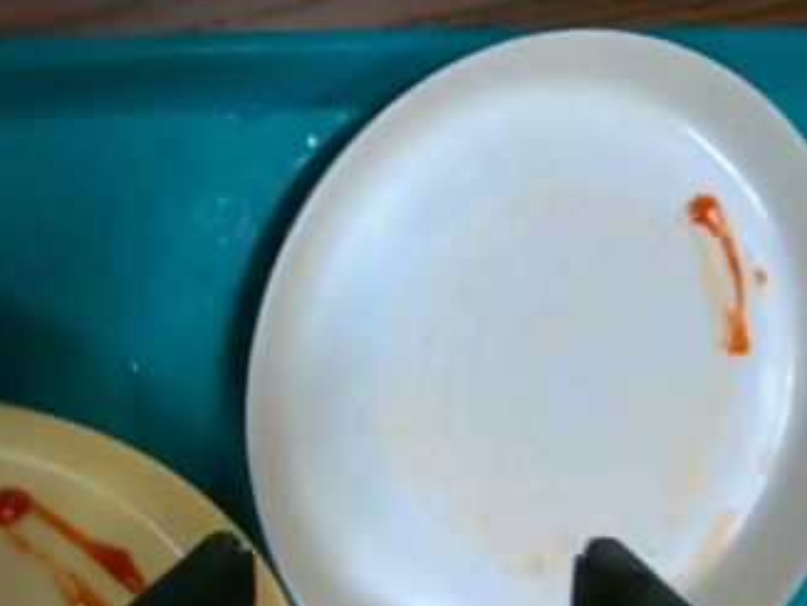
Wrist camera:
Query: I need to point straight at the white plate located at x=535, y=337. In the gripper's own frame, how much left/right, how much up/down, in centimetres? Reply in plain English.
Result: You'd move 3.4 cm right and 4.0 cm down.
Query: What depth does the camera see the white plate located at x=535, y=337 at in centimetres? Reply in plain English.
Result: Depth: 22.8 cm.
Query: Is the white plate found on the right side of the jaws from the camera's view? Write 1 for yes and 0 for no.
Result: 1
